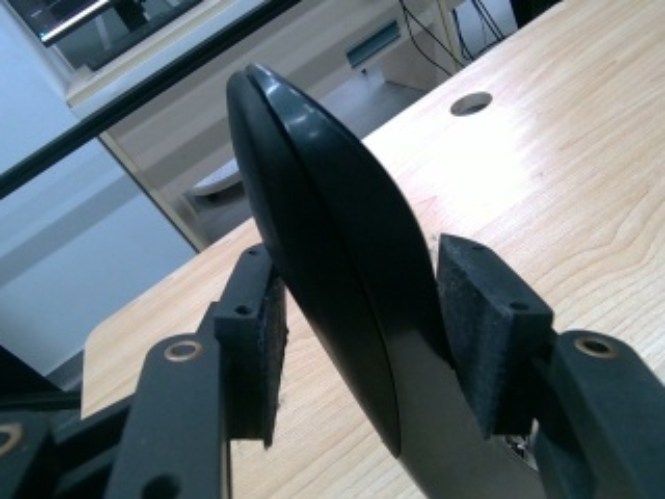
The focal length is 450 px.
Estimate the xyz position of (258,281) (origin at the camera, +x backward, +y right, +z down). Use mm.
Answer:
(-85, -14, 6)

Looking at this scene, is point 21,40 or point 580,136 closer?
point 580,136

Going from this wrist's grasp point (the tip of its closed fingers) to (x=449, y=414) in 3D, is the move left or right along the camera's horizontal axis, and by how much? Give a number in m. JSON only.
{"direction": "right", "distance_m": 0.019}

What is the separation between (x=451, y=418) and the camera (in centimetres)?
9.7

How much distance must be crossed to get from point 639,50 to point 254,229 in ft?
1.51

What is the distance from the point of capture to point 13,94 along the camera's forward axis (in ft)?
3.73

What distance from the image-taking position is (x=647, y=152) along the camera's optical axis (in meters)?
0.37

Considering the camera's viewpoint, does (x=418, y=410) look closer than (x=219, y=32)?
Yes

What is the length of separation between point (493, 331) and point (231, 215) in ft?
6.23

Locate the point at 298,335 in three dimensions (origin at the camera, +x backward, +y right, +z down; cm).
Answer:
(-39.5, -3.0, 7.6)

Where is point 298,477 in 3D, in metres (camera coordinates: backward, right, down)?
(-0.301, -0.023, 0.153)

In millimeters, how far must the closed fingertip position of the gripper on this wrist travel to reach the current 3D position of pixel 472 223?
313

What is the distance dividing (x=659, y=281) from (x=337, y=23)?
4.962 ft

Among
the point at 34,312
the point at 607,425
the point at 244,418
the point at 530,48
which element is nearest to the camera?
the point at 607,425

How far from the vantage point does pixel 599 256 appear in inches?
12.79

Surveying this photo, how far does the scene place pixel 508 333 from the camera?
0.07 meters

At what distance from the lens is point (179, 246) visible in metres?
1.51

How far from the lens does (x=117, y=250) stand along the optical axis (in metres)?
1.42

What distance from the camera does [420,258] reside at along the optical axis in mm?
81

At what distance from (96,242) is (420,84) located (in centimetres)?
143.2

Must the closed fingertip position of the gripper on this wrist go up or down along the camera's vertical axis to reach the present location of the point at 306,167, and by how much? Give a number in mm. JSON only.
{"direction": "up", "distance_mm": 21}

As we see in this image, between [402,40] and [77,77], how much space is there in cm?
113.5

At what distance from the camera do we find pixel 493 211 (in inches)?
15.86

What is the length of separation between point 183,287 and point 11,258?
1081 millimetres

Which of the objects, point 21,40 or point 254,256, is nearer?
point 254,256

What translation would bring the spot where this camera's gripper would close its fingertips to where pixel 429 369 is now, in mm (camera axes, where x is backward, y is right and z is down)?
(24, 13, 16)

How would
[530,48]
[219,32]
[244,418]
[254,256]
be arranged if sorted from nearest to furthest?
[244,418] → [254,256] → [530,48] → [219,32]
